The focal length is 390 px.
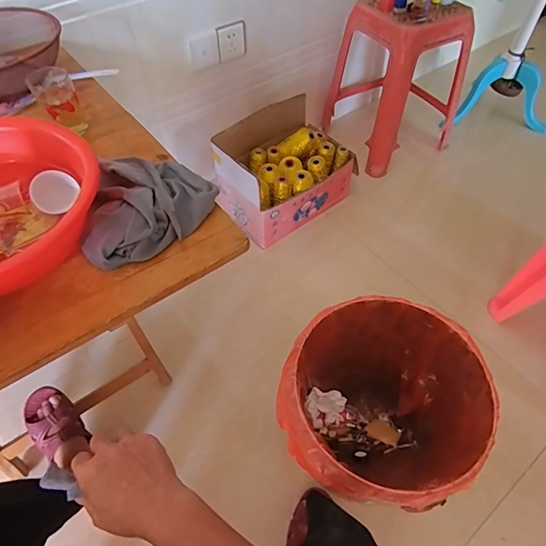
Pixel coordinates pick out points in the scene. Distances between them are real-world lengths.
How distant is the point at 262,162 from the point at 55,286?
2.699 feet

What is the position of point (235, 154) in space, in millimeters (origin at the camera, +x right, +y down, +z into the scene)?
(-112, -349, 1142)

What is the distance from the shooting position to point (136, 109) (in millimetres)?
1023

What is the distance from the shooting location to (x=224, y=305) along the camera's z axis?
1.052 meters

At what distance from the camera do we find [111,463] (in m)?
0.363

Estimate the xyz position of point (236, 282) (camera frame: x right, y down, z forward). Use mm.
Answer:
(-103, 28, 1101)

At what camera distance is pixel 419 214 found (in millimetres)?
1303

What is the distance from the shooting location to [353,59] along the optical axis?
4.707 ft

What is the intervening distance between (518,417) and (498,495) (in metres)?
0.170

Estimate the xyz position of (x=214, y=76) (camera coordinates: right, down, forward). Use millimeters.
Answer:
(-164, -553, 1087)

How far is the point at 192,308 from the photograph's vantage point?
3.408 ft

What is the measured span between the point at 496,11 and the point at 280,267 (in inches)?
63.57

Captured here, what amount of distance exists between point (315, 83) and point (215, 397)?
1.087 m

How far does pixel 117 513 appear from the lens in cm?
34.1

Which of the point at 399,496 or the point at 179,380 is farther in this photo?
the point at 179,380

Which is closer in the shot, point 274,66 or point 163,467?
point 163,467

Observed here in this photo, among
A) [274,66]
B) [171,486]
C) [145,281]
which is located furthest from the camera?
[274,66]

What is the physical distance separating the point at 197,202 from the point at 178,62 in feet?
2.281

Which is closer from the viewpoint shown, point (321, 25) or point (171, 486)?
point (171, 486)

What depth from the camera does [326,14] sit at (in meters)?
1.198

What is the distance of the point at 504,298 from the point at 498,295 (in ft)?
0.113

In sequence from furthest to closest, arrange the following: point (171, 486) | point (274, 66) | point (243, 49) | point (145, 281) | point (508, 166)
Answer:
point (508, 166) → point (274, 66) → point (243, 49) → point (145, 281) → point (171, 486)

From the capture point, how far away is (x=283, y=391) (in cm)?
61.8
